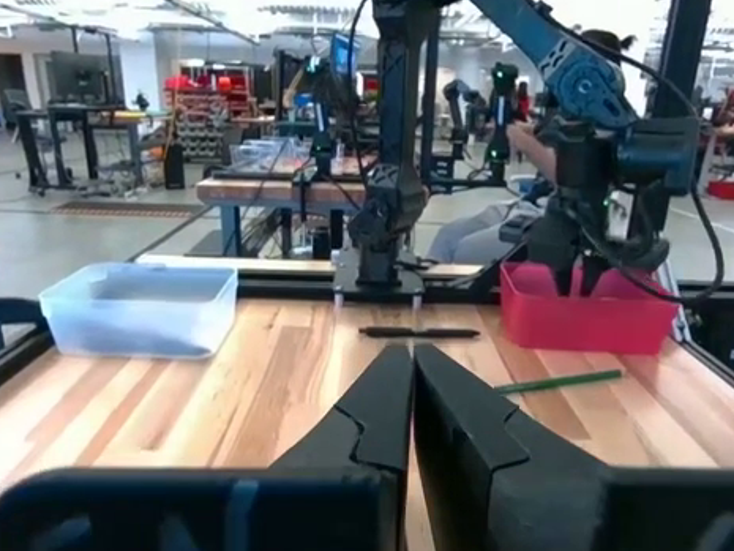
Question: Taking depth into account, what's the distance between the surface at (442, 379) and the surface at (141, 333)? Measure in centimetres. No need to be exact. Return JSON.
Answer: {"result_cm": 53}

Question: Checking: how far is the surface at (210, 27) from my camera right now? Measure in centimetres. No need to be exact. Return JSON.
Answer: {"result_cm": 434}

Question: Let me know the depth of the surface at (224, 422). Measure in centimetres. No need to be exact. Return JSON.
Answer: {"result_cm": 45}

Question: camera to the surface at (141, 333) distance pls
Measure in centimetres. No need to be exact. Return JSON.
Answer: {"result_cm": 54}

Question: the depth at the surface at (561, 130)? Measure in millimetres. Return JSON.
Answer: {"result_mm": 553}

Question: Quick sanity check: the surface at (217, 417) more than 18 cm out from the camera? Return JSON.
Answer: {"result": true}

